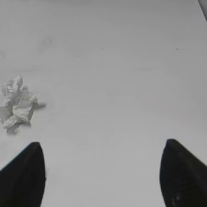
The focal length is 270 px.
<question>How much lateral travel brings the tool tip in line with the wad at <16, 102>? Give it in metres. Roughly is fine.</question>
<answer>0.12 metres to the left</answer>
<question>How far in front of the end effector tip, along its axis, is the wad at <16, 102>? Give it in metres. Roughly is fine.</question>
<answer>0.24 metres</answer>
